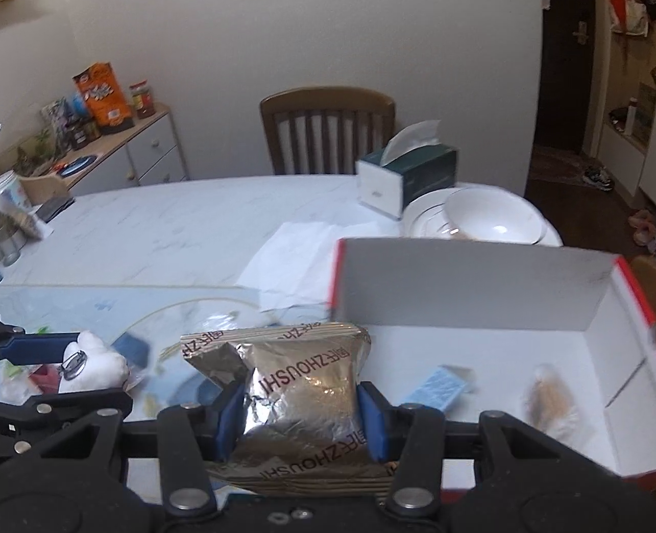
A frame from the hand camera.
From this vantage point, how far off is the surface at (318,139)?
125.8 cm.
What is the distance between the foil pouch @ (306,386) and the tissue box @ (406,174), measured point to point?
42.6 cm.
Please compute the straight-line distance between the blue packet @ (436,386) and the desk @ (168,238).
45.8 cm.
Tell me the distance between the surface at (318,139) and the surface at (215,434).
126.6 cm.
